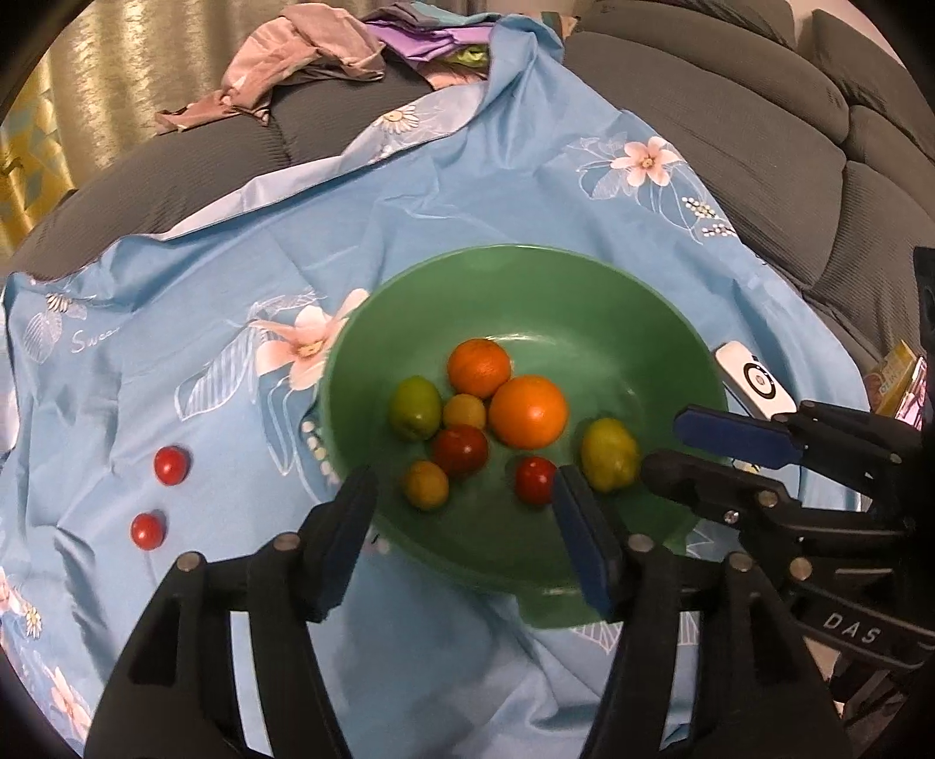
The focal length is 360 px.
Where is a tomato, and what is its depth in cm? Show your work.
Location: (460, 450)
Opposite edges: (440, 431), (481, 468)
Size in the image = sqrt((481 - 440)**2 + (468 - 431)**2) = 55 px
Physical size ~ 3.1 cm
Distance = focal length * physical size / size in the image = 360 * 3.1 / 55 = 20.3 cm
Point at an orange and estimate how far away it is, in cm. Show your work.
Location: (527, 410)
Opposite edges: (494, 435), (561, 392)
Size in the image = sqrt((561 - 494)**2 + (435 - 392)**2) = 80 px
Physical size ~ 4.6 cm
Distance = focal length * physical size / size in the image = 360 * 4.6 / 80 = 20.7 cm
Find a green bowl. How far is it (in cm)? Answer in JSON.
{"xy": [585, 304], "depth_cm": 23.5}
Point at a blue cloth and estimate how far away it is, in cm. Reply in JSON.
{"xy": [409, 193], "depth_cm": 38.5}
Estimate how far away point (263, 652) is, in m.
0.040
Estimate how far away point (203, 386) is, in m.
0.215
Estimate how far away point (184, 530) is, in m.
0.177
